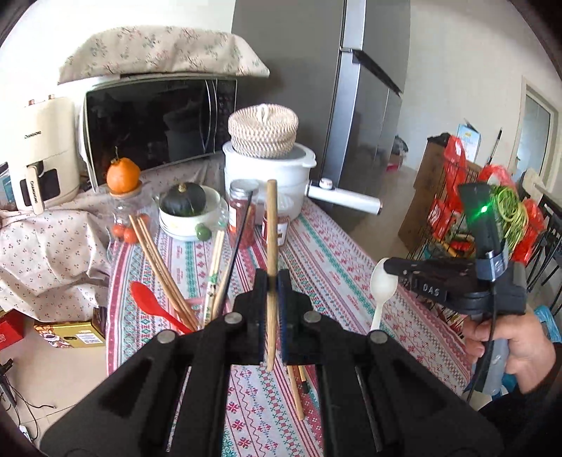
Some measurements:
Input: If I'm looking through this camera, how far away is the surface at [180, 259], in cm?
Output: 42.5cm
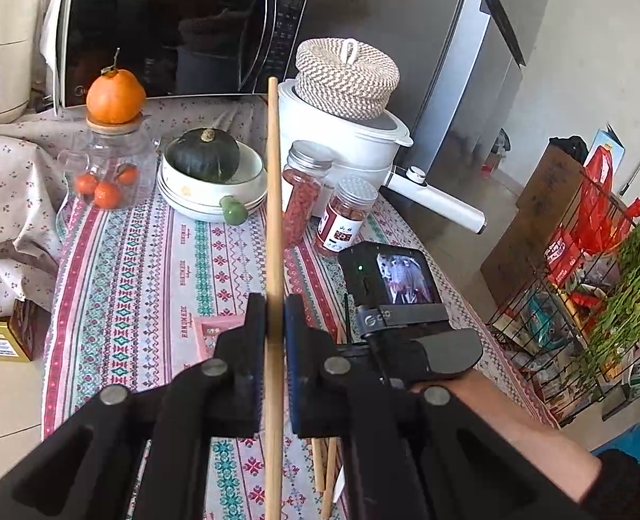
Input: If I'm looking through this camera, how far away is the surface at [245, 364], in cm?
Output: 7.9cm
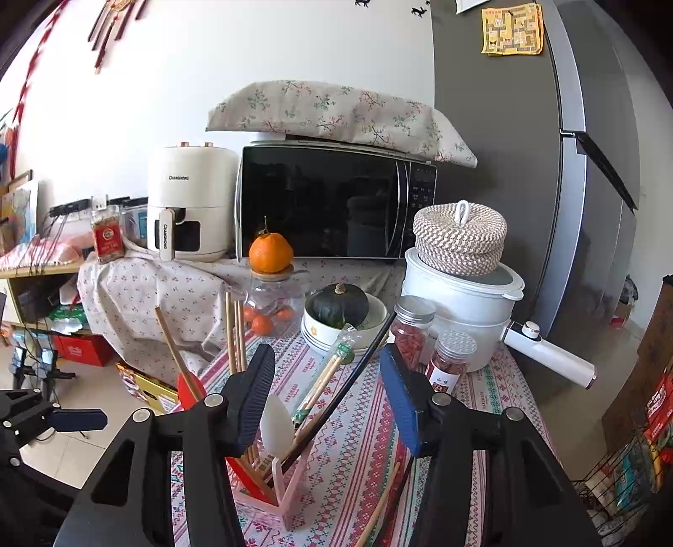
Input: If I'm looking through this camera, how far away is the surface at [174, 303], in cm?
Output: 53.2cm
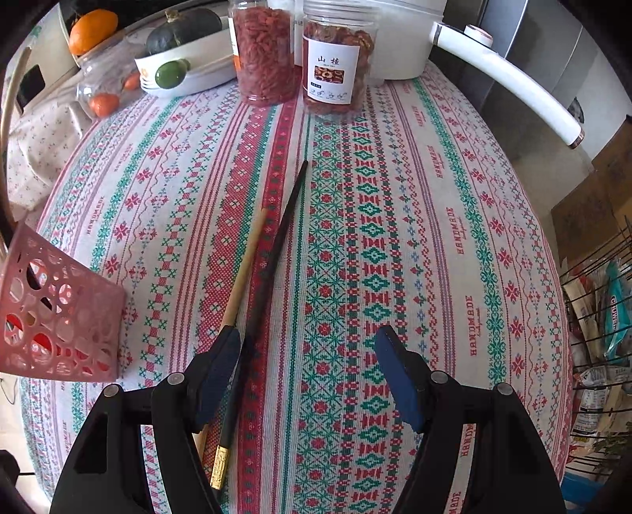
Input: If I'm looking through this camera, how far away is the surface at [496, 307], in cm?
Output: 13.4cm
